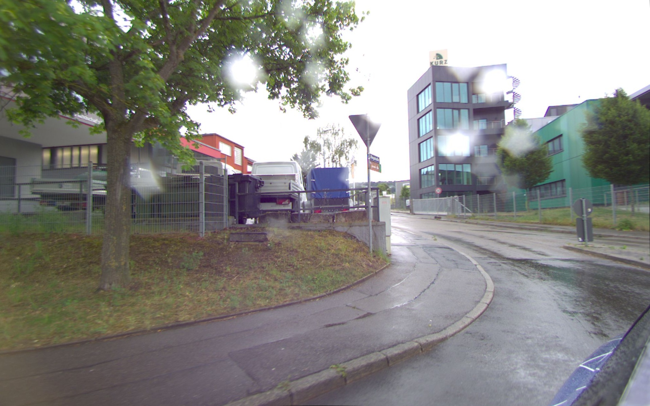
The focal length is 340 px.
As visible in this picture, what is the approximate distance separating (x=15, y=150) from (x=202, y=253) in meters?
15.2

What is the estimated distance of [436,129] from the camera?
50149 millimetres

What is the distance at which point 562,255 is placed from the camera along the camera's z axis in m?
9.10

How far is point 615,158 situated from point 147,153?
29946mm

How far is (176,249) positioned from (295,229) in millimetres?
2502

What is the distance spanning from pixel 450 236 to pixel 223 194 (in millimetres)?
9868

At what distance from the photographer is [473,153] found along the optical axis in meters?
50.6

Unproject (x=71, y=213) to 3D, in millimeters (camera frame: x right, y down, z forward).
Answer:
(-5499, 311, 7410)

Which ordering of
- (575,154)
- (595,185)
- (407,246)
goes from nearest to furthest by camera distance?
1. (407,246)
2. (595,185)
3. (575,154)

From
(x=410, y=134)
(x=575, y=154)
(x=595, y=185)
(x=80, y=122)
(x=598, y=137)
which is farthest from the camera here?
(x=410, y=134)

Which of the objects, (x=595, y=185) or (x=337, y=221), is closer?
(x=337, y=221)

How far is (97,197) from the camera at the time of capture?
10.9 meters

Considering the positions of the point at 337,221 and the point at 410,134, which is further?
the point at 410,134

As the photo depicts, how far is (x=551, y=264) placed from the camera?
7824 millimetres

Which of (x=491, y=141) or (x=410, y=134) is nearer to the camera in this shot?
(x=491, y=141)

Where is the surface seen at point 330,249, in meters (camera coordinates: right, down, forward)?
(0.20, 0.96, 6.66)

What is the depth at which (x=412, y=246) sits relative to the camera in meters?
9.59

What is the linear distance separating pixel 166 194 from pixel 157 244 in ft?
7.66

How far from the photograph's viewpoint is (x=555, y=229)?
17.7 m

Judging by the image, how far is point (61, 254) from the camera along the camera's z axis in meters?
6.44

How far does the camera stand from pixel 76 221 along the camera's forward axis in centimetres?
719

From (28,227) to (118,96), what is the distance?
5.32 m

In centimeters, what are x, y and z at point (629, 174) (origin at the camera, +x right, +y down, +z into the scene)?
(1723, -133, 1875)
